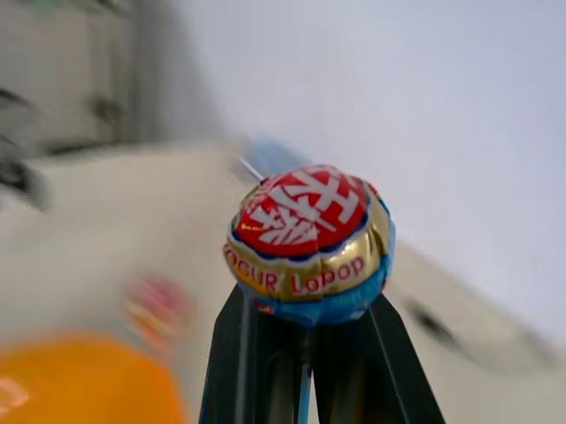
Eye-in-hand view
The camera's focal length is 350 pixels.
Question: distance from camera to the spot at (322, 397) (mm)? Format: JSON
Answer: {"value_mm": 67}

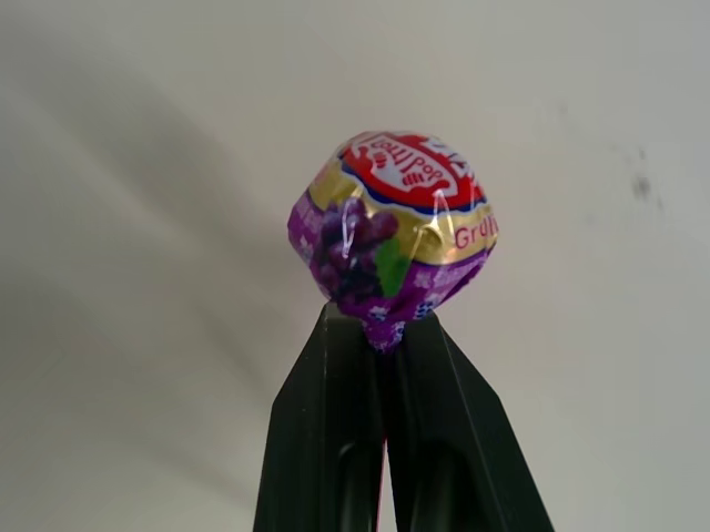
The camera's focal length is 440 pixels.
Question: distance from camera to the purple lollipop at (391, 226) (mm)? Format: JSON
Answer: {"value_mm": 62}

